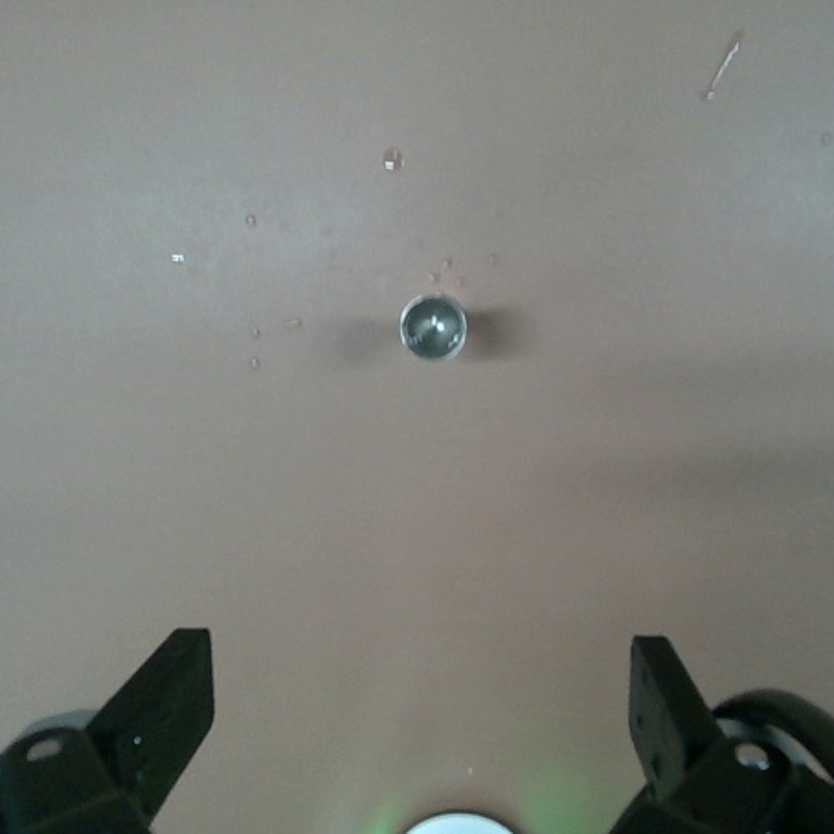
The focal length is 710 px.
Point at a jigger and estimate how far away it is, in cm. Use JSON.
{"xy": [430, 329], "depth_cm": 53.2}
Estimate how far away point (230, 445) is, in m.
0.652
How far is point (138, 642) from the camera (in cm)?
68.5
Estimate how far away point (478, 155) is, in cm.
60.7
